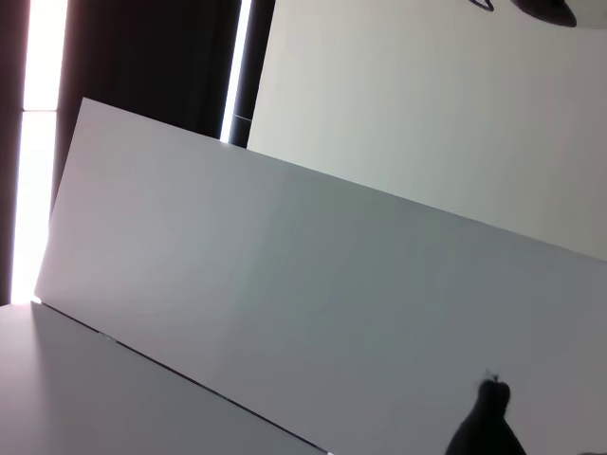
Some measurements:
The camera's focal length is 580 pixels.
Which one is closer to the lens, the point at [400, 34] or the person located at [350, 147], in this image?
person not found
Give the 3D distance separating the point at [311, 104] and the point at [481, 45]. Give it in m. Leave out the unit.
0.80
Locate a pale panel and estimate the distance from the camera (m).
[284, 283], 0.87 m
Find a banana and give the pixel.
no banana in view
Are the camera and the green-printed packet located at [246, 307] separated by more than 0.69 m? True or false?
not in the image
